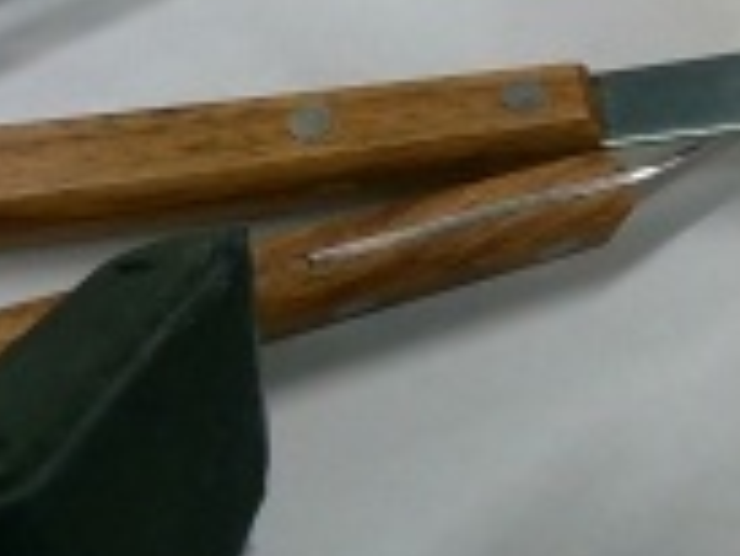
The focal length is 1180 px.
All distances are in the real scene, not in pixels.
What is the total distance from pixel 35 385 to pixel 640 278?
0.314 feet

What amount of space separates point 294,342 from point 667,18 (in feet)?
0.256

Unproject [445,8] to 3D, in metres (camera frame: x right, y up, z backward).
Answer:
(0.012, 0.042, -0.182)

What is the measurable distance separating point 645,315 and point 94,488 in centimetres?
9.4

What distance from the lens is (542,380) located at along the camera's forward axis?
0.148 metres

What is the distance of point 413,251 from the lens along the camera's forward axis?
0.474 ft

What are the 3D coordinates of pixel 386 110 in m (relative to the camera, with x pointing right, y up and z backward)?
(0.003, 0.022, -0.154)

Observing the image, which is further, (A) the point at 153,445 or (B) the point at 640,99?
(B) the point at 640,99

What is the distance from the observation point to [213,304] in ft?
0.296

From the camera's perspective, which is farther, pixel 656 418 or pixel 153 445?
pixel 656 418

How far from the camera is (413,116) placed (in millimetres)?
153

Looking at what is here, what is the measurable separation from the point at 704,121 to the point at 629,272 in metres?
0.023

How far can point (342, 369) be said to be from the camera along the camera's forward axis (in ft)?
0.495

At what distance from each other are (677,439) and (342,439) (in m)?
0.041

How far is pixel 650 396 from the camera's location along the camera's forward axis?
145 millimetres

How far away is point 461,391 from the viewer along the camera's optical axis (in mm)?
148

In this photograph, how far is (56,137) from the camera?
158mm

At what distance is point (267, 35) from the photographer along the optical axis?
181 mm

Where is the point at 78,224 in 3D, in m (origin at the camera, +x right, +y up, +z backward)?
(-0.035, 0.007, -0.157)

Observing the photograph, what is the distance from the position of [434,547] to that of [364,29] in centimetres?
8.2
